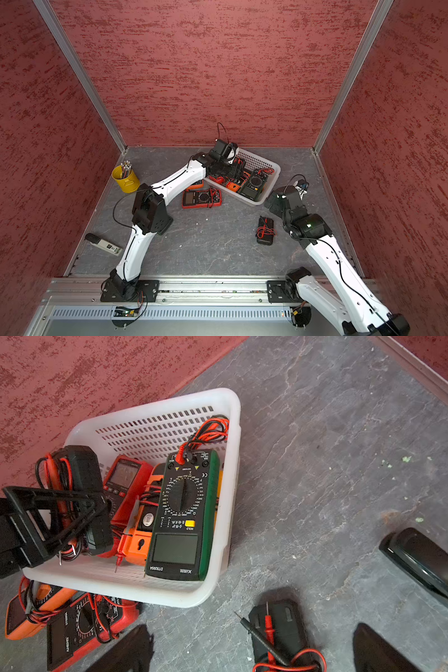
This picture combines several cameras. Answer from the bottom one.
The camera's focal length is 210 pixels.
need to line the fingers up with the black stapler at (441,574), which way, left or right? It's right for the black stapler at (441,574).
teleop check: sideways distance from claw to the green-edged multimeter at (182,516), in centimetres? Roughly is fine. 9 centimetres left, approximately.
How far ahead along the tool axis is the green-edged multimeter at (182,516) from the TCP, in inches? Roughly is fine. That'd be 7 inches.
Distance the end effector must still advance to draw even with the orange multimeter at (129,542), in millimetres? Close to 214 millimetres.
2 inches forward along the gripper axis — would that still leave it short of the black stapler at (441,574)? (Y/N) Y
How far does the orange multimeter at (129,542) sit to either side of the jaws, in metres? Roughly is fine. 0.19 metres left, more or less.
